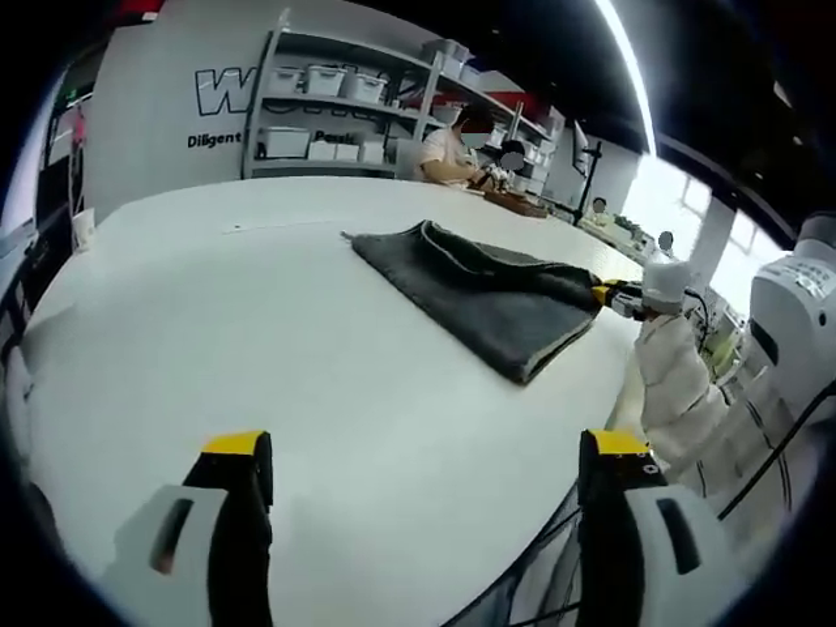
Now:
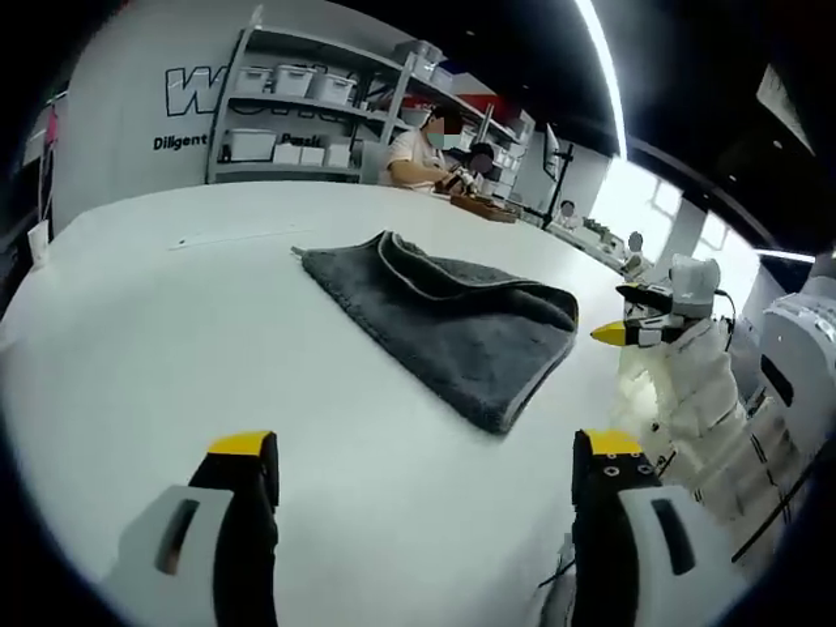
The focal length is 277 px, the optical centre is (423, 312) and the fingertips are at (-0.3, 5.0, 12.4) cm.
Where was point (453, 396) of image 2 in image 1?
[484, 351]
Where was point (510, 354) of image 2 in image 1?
[535, 323]
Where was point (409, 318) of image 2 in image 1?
[448, 292]
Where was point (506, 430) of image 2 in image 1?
[527, 380]
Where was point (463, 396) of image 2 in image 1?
[492, 351]
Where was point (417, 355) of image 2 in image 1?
[454, 321]
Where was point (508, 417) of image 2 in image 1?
[529, 368]
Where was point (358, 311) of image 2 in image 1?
[404, 284]
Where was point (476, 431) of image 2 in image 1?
[501, 380]
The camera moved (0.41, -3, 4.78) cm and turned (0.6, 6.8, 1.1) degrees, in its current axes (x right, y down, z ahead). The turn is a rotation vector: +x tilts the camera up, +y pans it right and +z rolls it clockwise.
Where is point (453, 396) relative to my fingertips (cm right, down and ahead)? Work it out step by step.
In image 1: (484, 351)
Lens distortion: small
Corrected for the turn = (484, 351) rotated by (-0.6, -6.8, -1.1) degrees = (451, 352)
Shift in y = 352 − 396 = -44 px
Pixels from centre = 352 − 312 = 40 px
Depth = (focal length × move down − pixels from centre × move ahead) ÷ shift = (277 × (-3) − 40 × 4.78) ÷ (-44) = (-831 − 191.2) ÷ (-44) = -1022.2 ÷ (-44) = 23.2 cm
Right of the camera ≈ 2.6 cm
Down from the camera ≈ 7.3 cm
From the fingertips = (right, down, depth) − fingertips = (2.6, 7.3, 23.2) − (-0.3, 5.0, 12.4) = (2.9, 2.3, 10.8) cm
Between the fingers? no
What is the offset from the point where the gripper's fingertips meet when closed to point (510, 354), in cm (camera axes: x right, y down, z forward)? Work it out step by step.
In image 1: (535, 323)
Lens distortion: small
Corrected for the turn = (535, 323) rotated by (-0.6, -6.8, -1.1) degrees = (499, 324)
Shift in y = 324 − 354 = -30 px
Pixels from centre = 324 − 312 = 12 px
Depth = (focal length × move down − pixels from centre × move ahead) ÷ shift = (277 × (-3) − 12 × 4.78) ÷ (-30) = (-831 − 57.36) ÷ (-30) = -888.36 ÷ (-30) = 29.6 cm
Right of the camera ≈ 9.6 cm
Down from the camera ≈ 4.7 cm
From the fingertips = (right, down, depth) − fingertips = (9.6, 4.7, 29.6) − (-0.3, 5.0, 12.4) = (9.9, -0.3, 17.2) cm
Between the fingers? no
